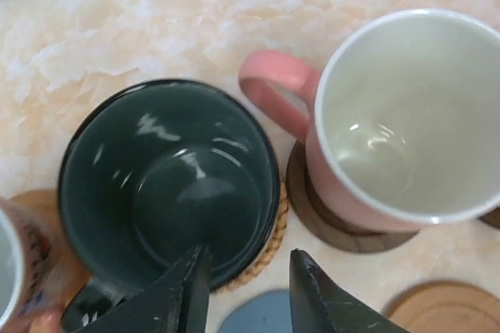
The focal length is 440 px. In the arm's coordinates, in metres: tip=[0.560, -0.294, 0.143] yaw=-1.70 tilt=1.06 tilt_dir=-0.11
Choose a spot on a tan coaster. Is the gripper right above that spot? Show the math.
Tan coaster: pixel (450, 312)
Going straight down, the gripper lands at: (247, 265)
Offset right in the image ≈ 0.114 m
Offset up in the image ≈ -0.023 m
Image right, in the arm's axes = (cos(yaw), sin(yaw)) = (cos(-1.70), sin(-1.70)) = (-0.129, -0.992)
Image up, in the arm's axes = (-sin(yaw), cos(yaw)) = (0.992, -0.129)
Move = offset right × image right + offset up × image up = 0.114 × (-0.129, -0.992) + (-0.023) × (0.992, -0.129) = (-0.038, -0.110) m
Target = tip + move = (0.560, -0.294) + (-0.038, -0.110) = (0.522, -0.404) m
Distance to move = √((-0.038)² + (-0.110)²) = 0.116 m
Lined up (within 0.02 m)? 0.116 ≥ 0.02, so no
